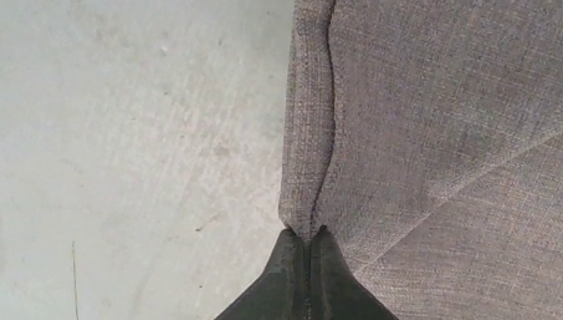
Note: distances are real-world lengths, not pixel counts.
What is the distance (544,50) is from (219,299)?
0.522 ft

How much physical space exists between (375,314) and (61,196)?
182mm

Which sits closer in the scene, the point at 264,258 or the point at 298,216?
the point at 298,216

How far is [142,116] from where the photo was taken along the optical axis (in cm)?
21.0

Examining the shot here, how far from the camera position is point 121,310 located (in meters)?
0.246

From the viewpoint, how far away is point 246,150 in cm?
20.5

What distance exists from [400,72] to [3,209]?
182 millimetres

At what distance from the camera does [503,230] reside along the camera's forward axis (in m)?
0.189

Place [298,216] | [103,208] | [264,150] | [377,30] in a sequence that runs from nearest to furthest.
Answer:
1. [298,216]
2. [377,30]
3. [264,150]
4. [103,208]

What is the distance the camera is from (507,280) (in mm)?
194

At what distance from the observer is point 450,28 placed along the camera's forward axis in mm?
168

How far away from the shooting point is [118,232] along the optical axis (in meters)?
0.232

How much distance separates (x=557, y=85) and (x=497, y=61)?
0.020 meters

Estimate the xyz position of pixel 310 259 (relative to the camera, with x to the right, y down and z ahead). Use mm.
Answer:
(7, 22, 120)

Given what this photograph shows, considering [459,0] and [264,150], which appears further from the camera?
[264,150]

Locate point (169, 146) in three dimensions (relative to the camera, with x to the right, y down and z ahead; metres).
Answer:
(-0.043, -0.005, 0.212)

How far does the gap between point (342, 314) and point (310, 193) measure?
63 mm

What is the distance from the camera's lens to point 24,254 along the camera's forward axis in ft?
0.814

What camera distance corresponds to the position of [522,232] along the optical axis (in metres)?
0.188

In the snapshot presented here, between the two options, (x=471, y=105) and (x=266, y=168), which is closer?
(x=471, y=105)

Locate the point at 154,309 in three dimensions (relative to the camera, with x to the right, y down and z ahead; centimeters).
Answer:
(-5.7, 6.7, 24.2)

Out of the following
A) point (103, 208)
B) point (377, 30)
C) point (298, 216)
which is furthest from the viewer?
point (103, 208)

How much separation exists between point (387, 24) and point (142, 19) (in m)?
0.088
